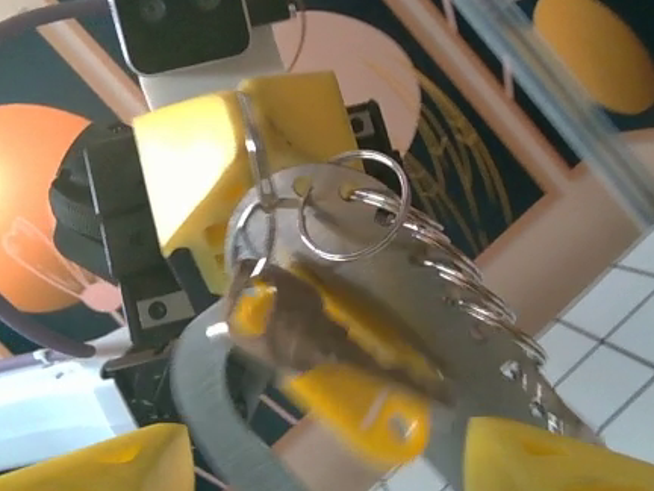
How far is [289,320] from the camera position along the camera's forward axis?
11.5 centimetres

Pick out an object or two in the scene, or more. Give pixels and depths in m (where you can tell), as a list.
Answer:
- keyring [208,406]
- keys [323,338]: 0.116 m

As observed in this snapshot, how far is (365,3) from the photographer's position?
29.72 inches

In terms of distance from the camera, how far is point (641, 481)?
0.071 metres

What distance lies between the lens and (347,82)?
764 millimetres

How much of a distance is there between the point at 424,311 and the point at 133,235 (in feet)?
0.348

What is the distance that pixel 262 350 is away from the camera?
0.374 ft

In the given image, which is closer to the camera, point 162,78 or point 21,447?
point 162,78

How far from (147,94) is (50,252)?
620mm

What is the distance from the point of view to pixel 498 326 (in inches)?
5.00

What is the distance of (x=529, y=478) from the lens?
71mm

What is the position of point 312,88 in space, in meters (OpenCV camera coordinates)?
(-0.003, -0.035, 0.134)

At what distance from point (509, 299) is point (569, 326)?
0.105 metres

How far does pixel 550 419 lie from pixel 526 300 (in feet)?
2.403

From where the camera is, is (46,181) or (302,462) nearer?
(46,181)

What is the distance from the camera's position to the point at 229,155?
117 millimetres

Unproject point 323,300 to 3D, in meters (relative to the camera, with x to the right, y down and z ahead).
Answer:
(-0.001, 0.011, 0.118)

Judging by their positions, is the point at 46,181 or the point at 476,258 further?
the point at 476,258
